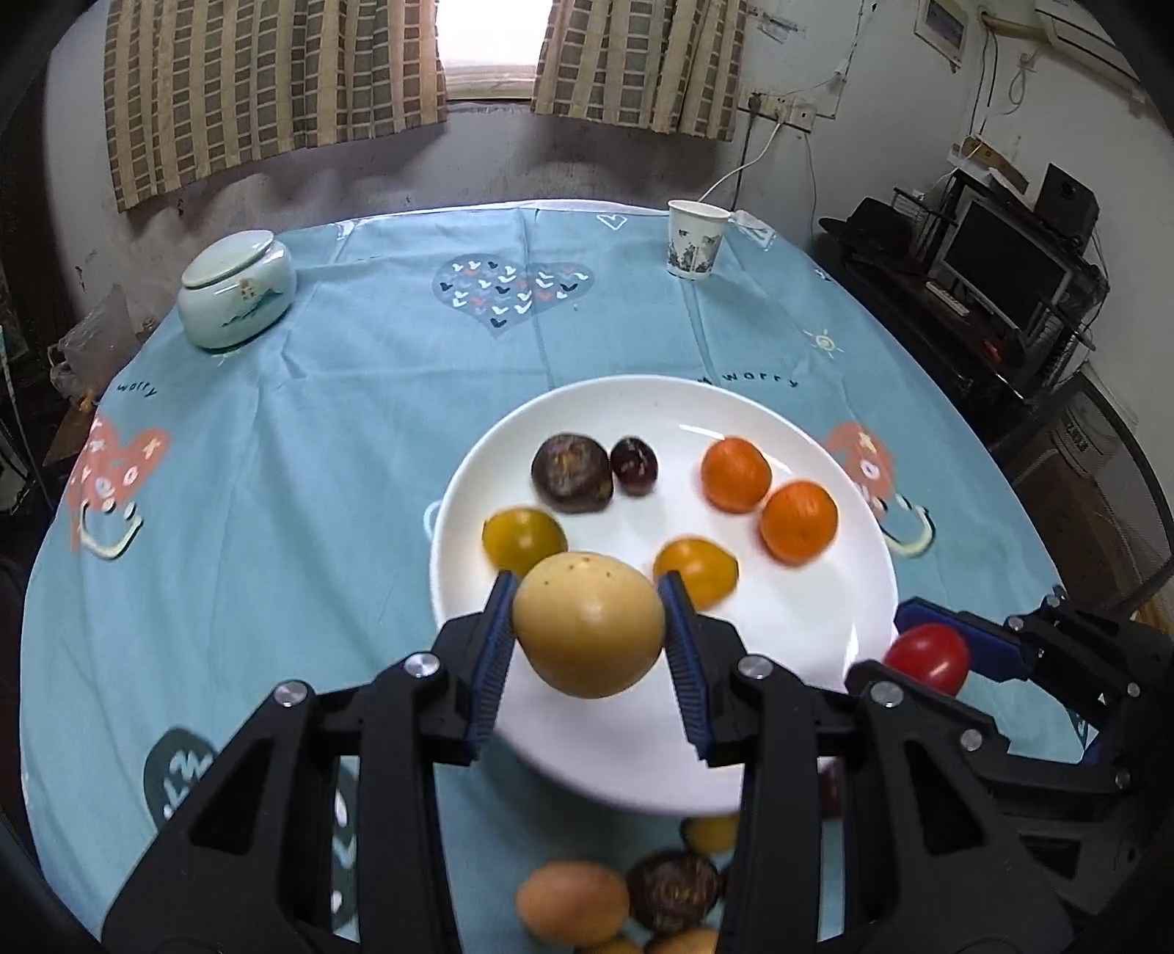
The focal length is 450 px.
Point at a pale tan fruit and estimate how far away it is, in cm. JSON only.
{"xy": [588, 624], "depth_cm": 9.2}
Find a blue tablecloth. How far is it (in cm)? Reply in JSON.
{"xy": [309, 441], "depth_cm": 26.9}
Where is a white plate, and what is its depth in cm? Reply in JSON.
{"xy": [793, 624], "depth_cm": 22.2}
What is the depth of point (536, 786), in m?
0.163
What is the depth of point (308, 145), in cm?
59.1
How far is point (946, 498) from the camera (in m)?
0.294
